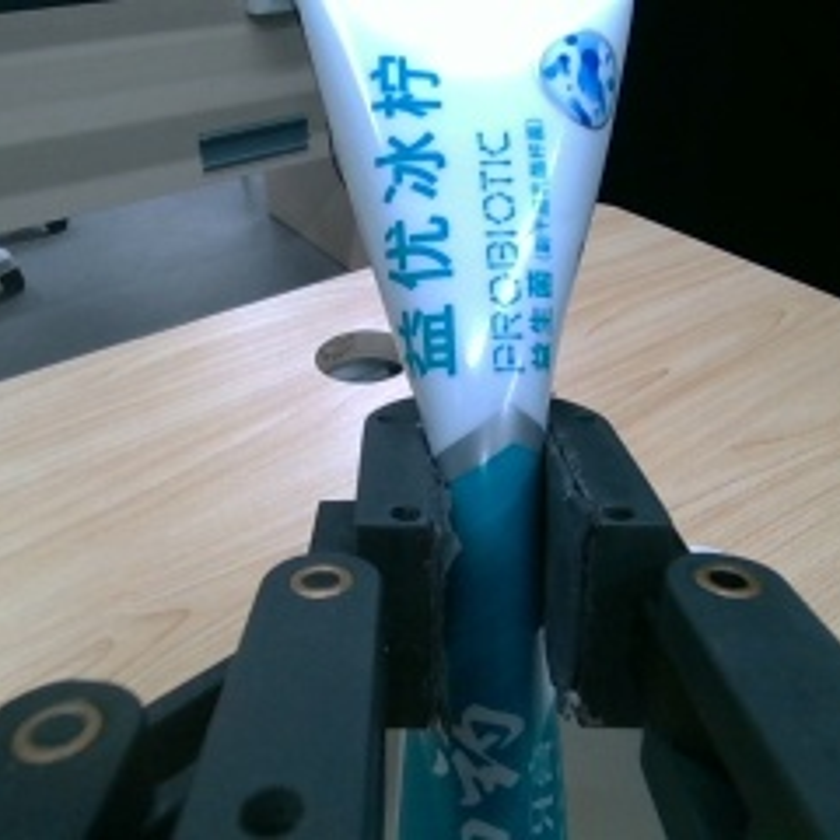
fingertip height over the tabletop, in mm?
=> 131 millimetres
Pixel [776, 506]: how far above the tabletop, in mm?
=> 0 millimetres
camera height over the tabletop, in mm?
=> 205 millimetres
